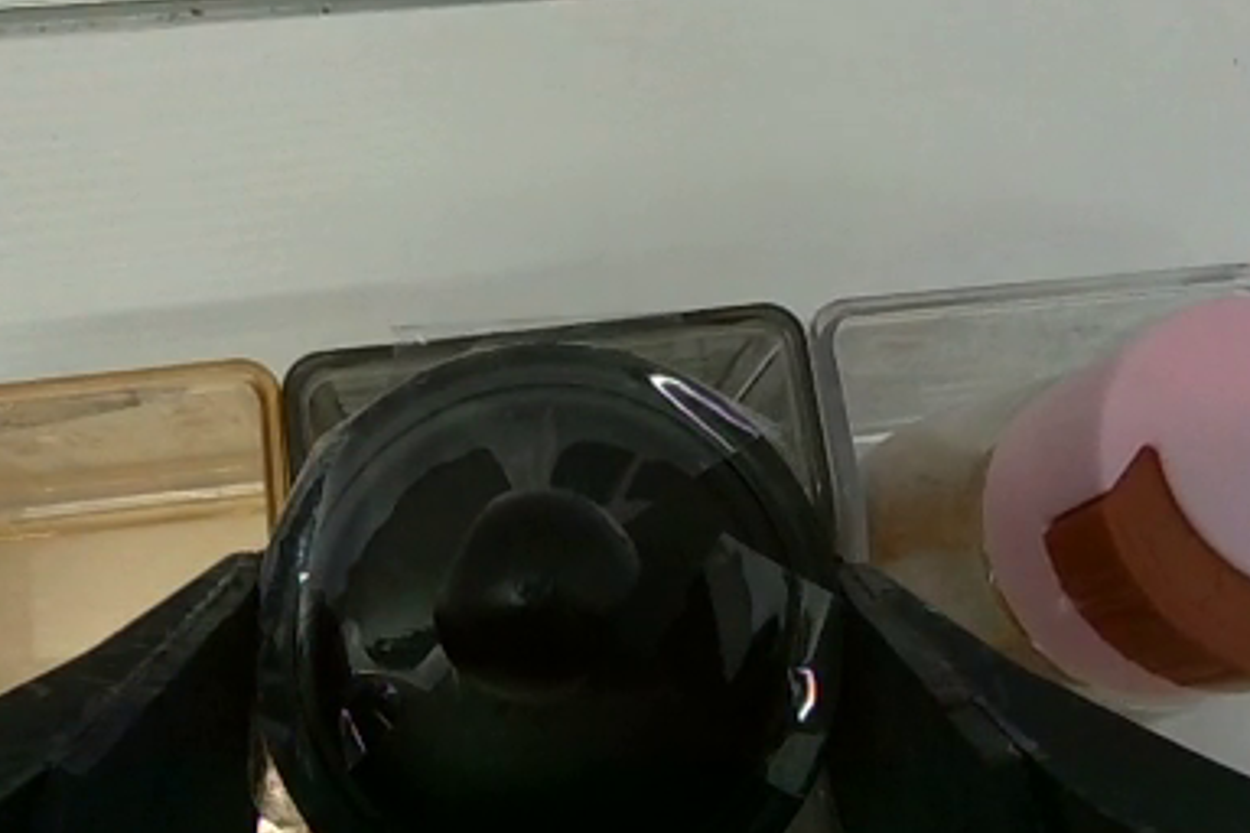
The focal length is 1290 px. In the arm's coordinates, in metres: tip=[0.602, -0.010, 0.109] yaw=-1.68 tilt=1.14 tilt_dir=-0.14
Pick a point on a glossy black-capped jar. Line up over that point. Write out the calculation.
Glossy black-capped jar: at (555, 704)
Where the gripper would land: (545, 584)
Gap right in the picture ≈ 0.000 m
Gap up in the picture ≈ -0.015 m
Picture right, in the arm's axes = (cos(yaw), sin(yaw)) = (cos(-1.68), sin(-1.68)) = (-0.109, -0.994)
Picture up, in the arm's axes = (-sin(yaw), cos(yaw)) = (0.994, -0.109)
Move = gap right * picture right + gap up * picture up = 0.000 * (-0.109, -0.994) + (-0.015) * (0.994, -0.109) = (-0.015, 0.002) m
Target = tip + move = (0.602, -0.010) + (-0.015, 0.002) = (0.587, -0.008) m
Distance to move = sqrt((-0.015)^2 + 0.002^2) = 0.015 m
Lined up before moving (within 0.02 m)? 0.015 < 0.02, so yes
